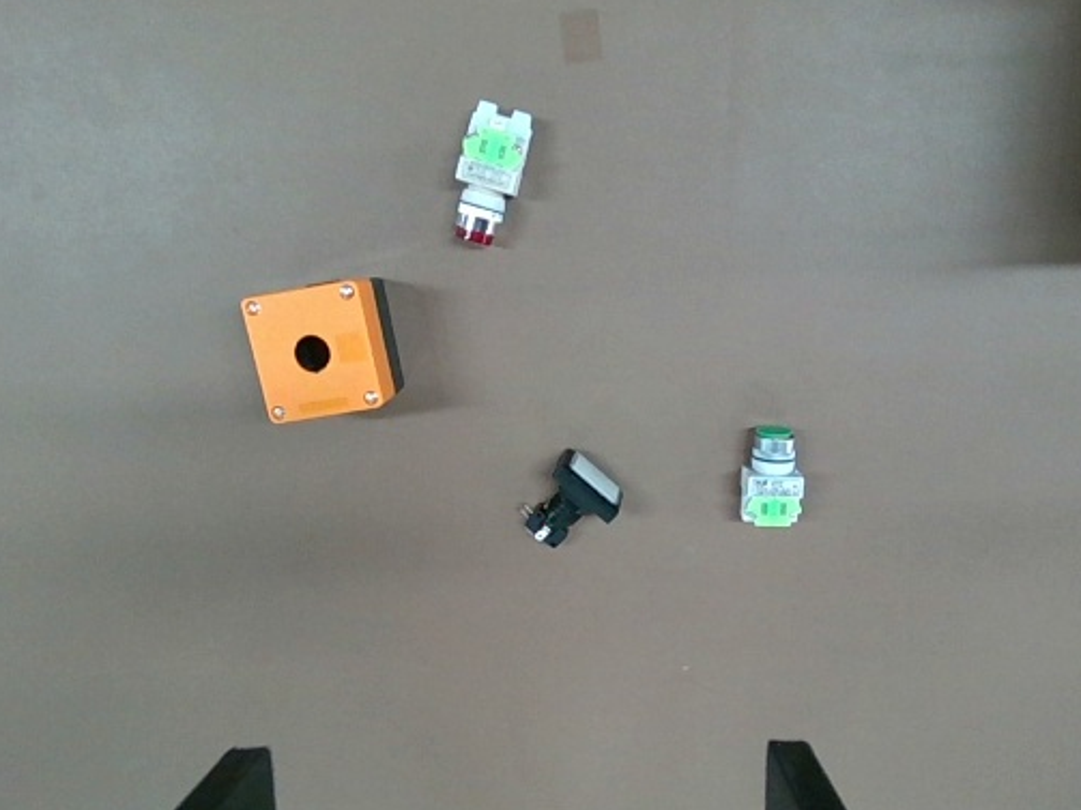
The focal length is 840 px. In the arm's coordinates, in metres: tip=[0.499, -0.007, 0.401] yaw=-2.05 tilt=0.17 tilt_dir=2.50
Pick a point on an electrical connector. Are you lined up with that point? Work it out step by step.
Electrical connector: pixel (770, 480)
Going straight down, the gripper lands at: (579, 383)
Offset right in the image ≈ 0.127 m
Offset up in the image ≈ -0.062 m
Image right, in the arm's axes = (cos(yaw), sin(yaw)) = (cos(-2.05), sin(-2.05)) = (-0.461, -0.887)
Image up, in the arm's axes = (-sin(yaw), cos(yaw)) = (0.887, -0.461)
Move = offset right × image right + offset up × image up = 0.127 × (-0.461, -0.887) + (-0.062) × (0.887, -0.461) = (-0.114, -0.084) m
Goal = tip + move = (0.499, -0.007) + (-0.114, -0.084) = (0.385, -0.091) m
Distance to move = √((-0.114)² + (-0.084)²) = 0.142 m
Lined up (within 0.02 m)? 0.142 ≥ 0.02, so no
